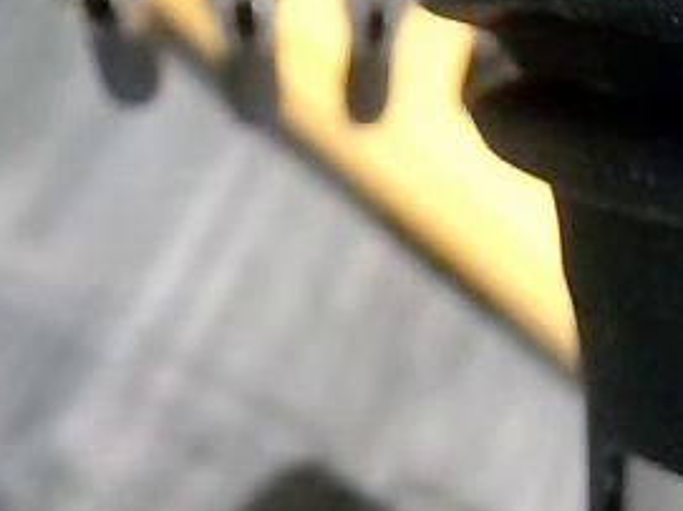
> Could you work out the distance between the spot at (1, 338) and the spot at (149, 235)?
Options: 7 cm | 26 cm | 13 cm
13 cm
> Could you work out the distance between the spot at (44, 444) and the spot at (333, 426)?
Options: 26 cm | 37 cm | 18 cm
26 cm
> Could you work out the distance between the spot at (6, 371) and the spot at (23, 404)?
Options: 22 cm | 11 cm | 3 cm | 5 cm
3 cm
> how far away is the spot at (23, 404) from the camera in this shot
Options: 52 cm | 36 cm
52 cm
